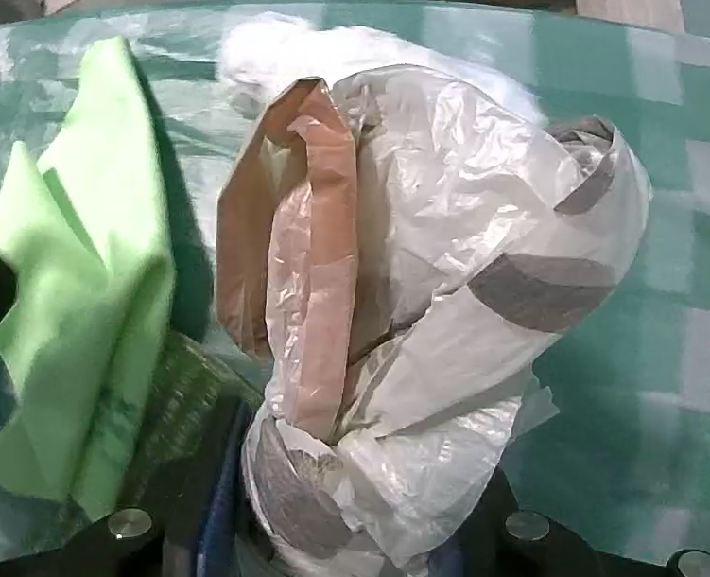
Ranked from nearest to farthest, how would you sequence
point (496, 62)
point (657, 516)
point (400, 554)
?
point (400, 554) < point (657, 516) < point (496, 62)

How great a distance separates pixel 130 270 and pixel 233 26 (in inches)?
3.81

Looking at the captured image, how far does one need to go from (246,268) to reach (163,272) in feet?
0.264

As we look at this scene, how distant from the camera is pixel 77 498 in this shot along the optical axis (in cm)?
16.1

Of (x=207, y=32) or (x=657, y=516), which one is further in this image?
(x=207, y=32)

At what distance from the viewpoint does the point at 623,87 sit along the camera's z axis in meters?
0.168

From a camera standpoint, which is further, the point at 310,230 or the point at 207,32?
the point at 207,32

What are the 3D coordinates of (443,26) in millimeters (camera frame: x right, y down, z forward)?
(30, -87, 180)

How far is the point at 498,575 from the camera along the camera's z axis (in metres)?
0.072

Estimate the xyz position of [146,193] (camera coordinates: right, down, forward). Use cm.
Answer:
(-6.4, -2.9, 17.0)

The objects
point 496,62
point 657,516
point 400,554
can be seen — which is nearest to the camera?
point 400,554

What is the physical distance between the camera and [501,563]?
0.074 meters

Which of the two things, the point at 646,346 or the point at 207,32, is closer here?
the point at 646,346

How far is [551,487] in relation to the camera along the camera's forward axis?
0.510 ft

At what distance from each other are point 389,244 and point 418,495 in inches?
1.43

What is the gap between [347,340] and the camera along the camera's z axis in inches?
3.24

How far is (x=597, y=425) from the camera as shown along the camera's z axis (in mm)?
156

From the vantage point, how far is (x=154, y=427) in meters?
0.163

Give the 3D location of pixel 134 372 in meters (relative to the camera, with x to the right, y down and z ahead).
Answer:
(-0.064, 0.025, 0.161)

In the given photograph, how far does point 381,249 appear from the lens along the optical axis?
0.080m

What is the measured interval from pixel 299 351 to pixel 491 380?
0.091 feet

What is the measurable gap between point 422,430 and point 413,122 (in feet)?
0.143
